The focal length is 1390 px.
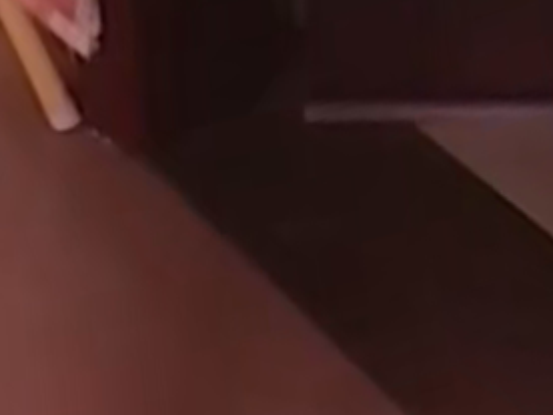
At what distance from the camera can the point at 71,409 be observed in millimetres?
1508

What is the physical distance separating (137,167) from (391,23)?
344 mm

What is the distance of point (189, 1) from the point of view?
5.231 feet

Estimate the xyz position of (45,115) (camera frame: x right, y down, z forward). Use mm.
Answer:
(-273, -109, 1658)

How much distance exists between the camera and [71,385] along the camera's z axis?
4.950 ft

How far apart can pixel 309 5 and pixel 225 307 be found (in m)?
0.382

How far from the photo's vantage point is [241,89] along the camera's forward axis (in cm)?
168.5

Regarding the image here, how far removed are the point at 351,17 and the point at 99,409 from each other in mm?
539

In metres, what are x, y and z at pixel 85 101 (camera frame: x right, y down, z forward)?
(-0.223, -0.124, 1.641)

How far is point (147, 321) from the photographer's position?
1.503 metres

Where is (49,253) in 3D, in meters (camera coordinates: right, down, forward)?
(-0.248, 0.051, 1.526)

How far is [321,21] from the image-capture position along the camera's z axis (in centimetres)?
164.6

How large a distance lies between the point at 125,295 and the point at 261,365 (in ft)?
0.552

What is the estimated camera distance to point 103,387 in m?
1.509

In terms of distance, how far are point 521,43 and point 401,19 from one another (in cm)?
14.7

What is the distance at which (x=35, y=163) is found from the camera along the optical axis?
1.652 meters

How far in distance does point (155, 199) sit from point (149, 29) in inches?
8.17

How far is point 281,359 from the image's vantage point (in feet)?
4.808
